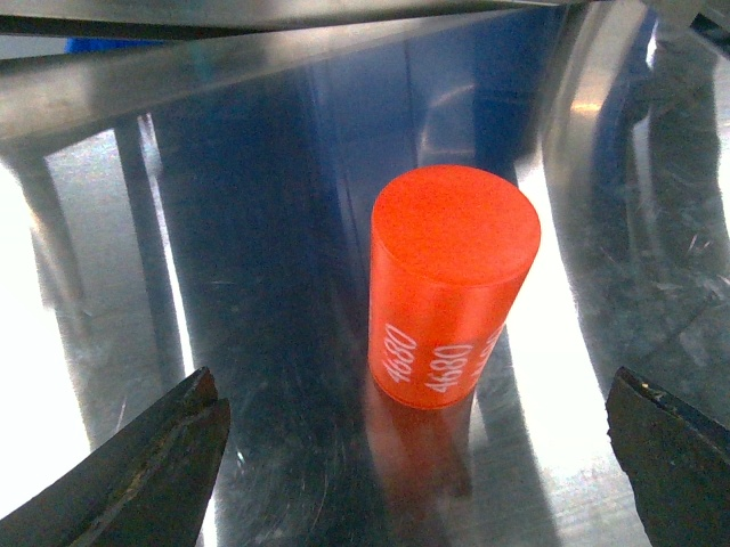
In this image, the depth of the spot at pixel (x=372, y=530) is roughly 16 cm.
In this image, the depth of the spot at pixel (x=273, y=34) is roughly 39 cm.
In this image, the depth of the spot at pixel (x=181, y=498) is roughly 8 cm.
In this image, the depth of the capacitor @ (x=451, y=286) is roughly 12 cm.
